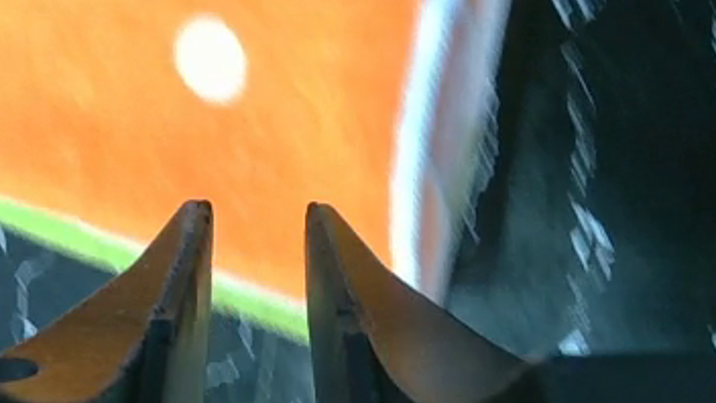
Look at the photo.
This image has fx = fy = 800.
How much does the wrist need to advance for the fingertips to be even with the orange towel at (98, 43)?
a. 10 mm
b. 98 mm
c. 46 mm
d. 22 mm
b. 98 mm

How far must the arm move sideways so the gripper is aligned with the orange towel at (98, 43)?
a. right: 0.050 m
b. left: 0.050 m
b. left: 0.050 m

